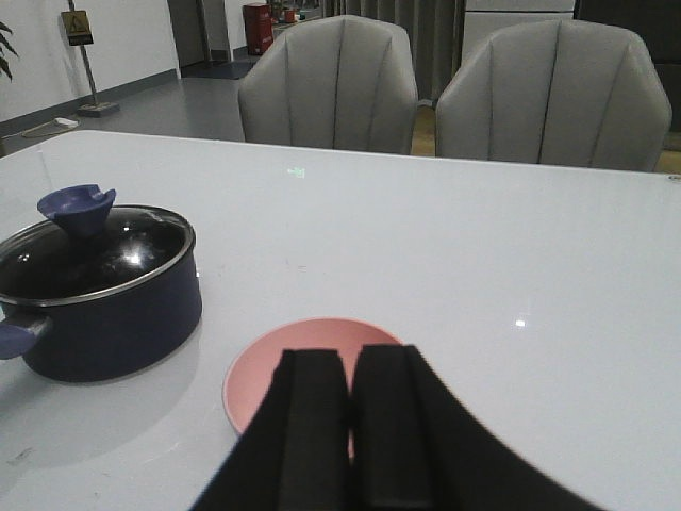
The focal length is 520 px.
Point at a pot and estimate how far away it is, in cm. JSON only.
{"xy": [100, 297], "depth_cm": 39.8}
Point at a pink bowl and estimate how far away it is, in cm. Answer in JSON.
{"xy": [249, 375], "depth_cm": 37.8}
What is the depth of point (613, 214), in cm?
68.8
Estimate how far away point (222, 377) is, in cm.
44.4
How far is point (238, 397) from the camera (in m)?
0.361
